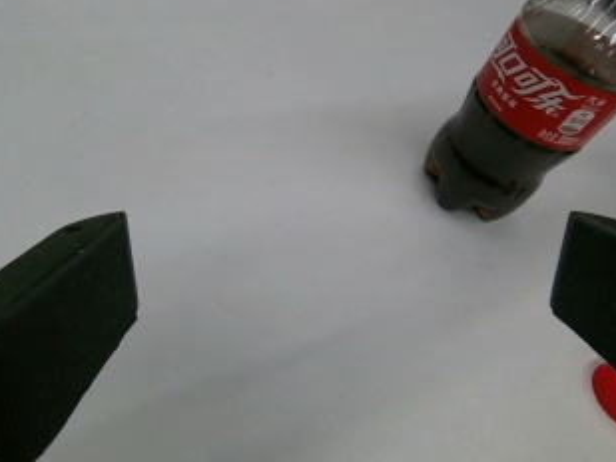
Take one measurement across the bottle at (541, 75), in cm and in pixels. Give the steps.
Real size ≈ 5.9 cm
Edges: (502, 36), (597, 130)
Size in pixels = √((597 - 502)² + (130 - 36)²) = 134 px
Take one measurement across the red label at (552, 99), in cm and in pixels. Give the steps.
Real size ≈ 5.7 cm
Edges: (489, 60), (599, 129)
Size in pixels = √((599 - 489)² + (129 - 60)²) = 130 px
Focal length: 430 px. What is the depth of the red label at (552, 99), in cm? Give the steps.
Distance = focal length · real size / size in pixels = 430 · 5.7 / 130 = 18.9 cm
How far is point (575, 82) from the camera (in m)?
0.173
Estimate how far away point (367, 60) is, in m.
0.313
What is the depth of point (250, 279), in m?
0.192
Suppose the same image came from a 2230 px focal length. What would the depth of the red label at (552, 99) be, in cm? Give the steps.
Distance = focal length · real size / size in pixels = 2230 · 5.7 / 130 = 97.8 cm
